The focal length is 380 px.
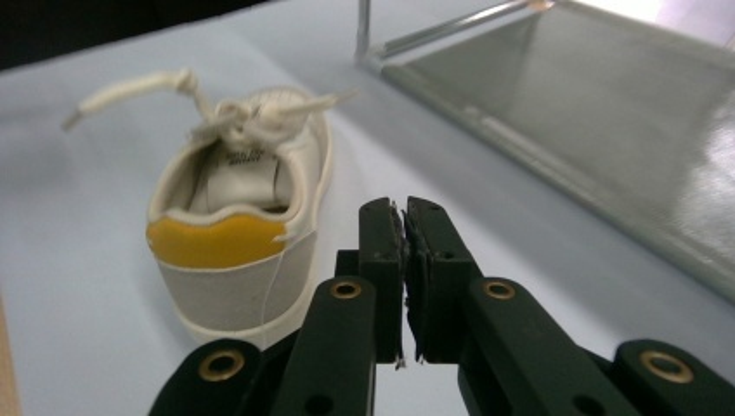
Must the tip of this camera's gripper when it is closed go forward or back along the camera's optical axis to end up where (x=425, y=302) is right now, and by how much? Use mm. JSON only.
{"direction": "back", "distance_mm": 36}

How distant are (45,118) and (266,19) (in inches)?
8.29

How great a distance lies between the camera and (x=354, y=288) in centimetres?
7.1

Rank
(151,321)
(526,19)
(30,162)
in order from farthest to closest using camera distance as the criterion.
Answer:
1. (526,19)
2. (30,162)
3. (151,321)

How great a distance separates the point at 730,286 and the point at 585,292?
0.066 meters

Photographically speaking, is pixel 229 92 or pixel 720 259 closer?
pixel 720 259

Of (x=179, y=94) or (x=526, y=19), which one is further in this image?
(x=526, y=19)

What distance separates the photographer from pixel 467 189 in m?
0.224

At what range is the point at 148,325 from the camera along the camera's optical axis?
0.561 feet

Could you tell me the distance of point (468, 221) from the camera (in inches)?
8.22

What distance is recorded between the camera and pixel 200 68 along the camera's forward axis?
31.9 cm

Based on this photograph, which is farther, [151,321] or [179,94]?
[179,94]

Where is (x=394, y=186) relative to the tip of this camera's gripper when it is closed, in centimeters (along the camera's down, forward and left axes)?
(-2.2, 11.5, -0.8)

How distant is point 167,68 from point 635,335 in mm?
373

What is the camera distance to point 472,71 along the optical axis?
0.308m

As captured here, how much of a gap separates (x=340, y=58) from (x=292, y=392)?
0.320 m

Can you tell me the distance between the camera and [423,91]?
28.3 cm

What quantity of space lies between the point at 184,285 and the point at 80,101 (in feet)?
0.819

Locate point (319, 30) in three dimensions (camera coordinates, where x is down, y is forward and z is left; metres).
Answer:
(-0.173, 0.362, 0.044)

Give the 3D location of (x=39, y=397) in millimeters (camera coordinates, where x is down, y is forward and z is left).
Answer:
(77, 152, 133)

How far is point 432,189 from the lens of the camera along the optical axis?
0.225 metres

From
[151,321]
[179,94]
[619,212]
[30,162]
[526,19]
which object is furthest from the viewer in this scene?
[526,19]

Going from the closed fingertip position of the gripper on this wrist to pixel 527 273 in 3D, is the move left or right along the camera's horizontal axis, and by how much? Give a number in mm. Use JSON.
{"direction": "right", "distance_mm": 72}

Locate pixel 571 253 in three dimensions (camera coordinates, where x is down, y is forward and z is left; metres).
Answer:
(0.023, 0.194, -0.106)

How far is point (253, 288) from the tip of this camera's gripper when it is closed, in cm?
5.8

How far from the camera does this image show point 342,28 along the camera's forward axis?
0.363m

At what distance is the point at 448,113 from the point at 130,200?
8.37 inches
